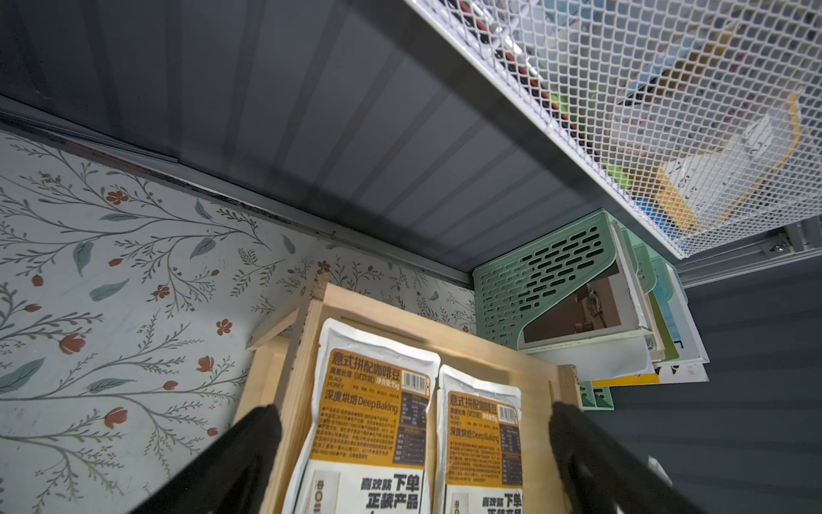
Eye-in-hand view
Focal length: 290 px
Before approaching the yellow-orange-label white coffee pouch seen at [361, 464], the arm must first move 0.028 metres to the left and 0.082 metres down.
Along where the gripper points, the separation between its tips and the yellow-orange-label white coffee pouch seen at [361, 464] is 0.033 metres.
